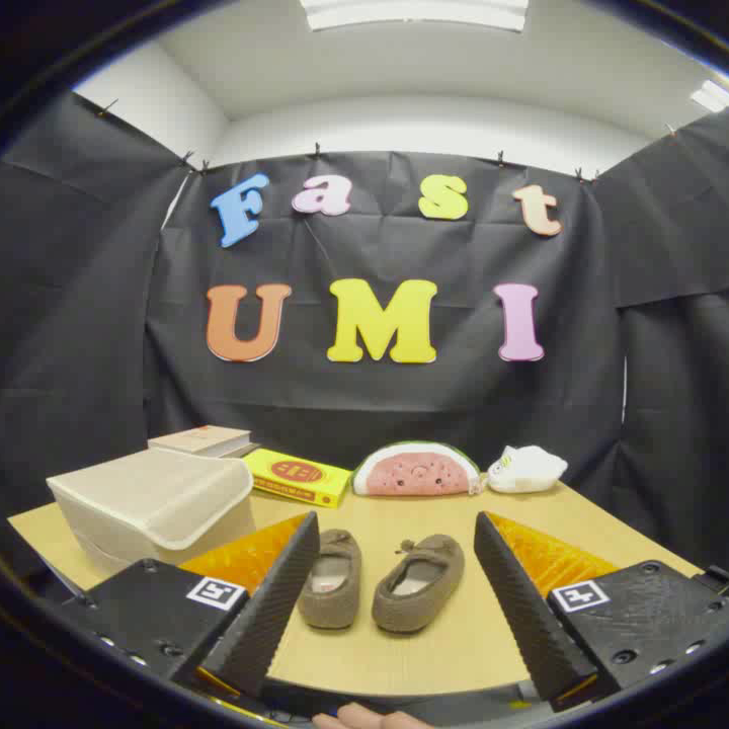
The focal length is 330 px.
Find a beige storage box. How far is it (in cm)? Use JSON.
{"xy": [174, 509], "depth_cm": 25.5}
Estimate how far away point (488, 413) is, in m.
1.088
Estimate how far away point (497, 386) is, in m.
1.089
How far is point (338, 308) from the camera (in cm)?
108.8
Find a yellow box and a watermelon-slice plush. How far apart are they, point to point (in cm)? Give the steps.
Yellow box: at (309, 482), depth: about 67.2 cm
Watermelon-slice plush: at (417, 467), depth: about 73.1 cm
Gap in the image plane: about 24.7 cm
Depth gap = 73.1 - 67.2 = 5.9 cm
Straight-line distance = sqrt(gap in the image plane^2 + depth gap^2) = sqrt(24.7^2 + 5.9^2) = 25.4 cm
